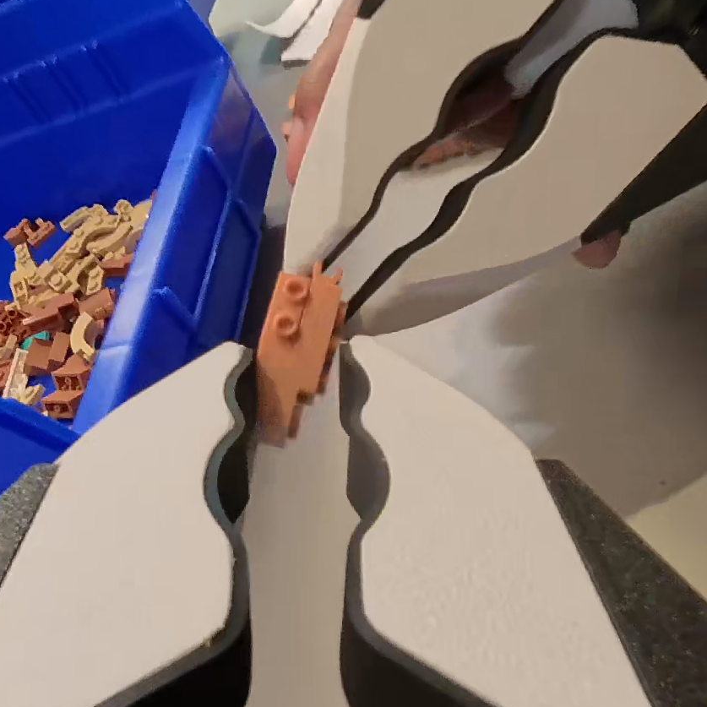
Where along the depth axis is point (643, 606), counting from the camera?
0.074 m
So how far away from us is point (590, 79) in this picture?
0.149 m
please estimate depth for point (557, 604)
0.074 m
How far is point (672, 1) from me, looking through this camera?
0.150 m
